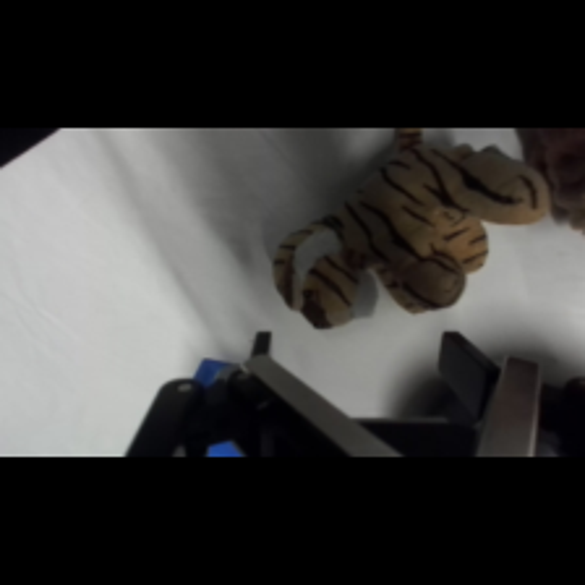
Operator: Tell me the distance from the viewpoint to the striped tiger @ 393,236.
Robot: 158mm from the camera.
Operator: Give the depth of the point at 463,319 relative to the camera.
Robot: Roughly 233mm from the viewpoint.
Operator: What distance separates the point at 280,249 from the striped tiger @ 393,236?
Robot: approx 62mm
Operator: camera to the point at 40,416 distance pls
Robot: 259mm.
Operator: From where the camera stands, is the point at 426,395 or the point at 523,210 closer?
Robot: The nearer one is the point at 523,210.
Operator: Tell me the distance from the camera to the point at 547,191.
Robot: I'd say 137mm.
